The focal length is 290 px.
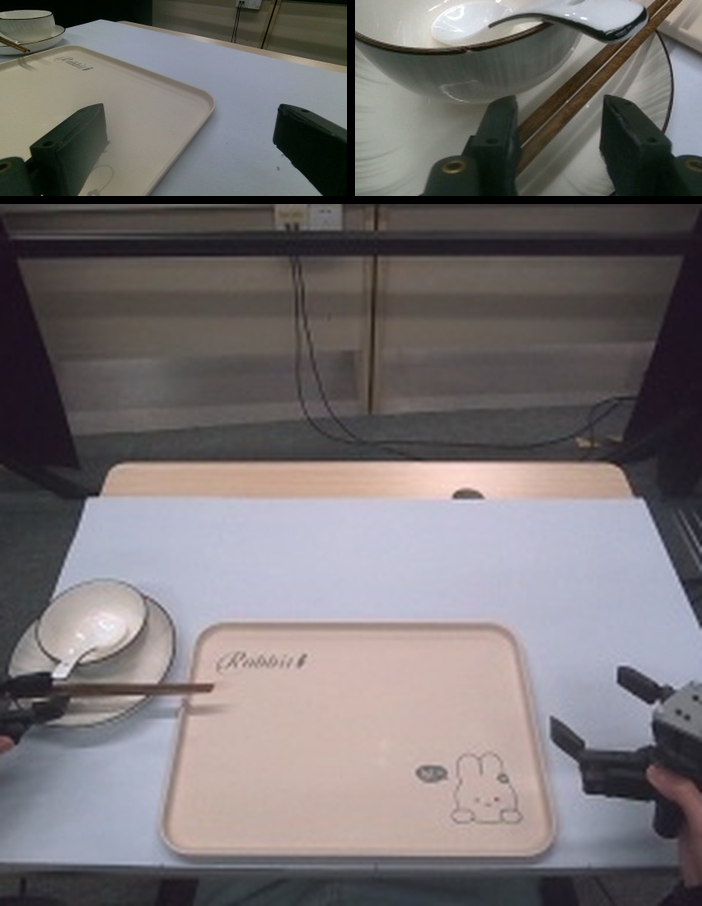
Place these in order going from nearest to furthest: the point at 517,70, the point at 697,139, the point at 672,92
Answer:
the point at 517,70
the point at 672,92
the point at 697,139

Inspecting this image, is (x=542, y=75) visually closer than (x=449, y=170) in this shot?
No

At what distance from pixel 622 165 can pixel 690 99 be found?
0.369ft

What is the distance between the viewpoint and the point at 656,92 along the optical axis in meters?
0.14

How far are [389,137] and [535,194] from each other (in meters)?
0.08

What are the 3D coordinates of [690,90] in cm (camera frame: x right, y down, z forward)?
(9.9, -0.5, 17.2)

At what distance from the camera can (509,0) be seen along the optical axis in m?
0.17

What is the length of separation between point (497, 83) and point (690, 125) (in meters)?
0.12

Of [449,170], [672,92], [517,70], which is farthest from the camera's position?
[672,92]

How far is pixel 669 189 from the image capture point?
68 millimetres

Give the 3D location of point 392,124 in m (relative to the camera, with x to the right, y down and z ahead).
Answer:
(-0.074, 0.014, 0.156)

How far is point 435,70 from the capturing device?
100mm

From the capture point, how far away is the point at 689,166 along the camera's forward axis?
0.218 feet

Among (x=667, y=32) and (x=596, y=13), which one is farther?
(x=667, y=32)

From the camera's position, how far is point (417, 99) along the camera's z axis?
16.6cm

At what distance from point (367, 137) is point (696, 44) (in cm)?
20.4

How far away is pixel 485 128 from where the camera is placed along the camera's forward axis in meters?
0.08

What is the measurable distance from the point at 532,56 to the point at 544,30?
0.01 m

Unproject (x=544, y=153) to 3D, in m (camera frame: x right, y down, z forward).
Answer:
(0.008, 0.028, 0.145)

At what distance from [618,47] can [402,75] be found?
0.10m

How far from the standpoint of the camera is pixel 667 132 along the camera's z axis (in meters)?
0.16

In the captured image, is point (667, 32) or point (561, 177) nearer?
point (561, 177)

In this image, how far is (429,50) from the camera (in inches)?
3.69
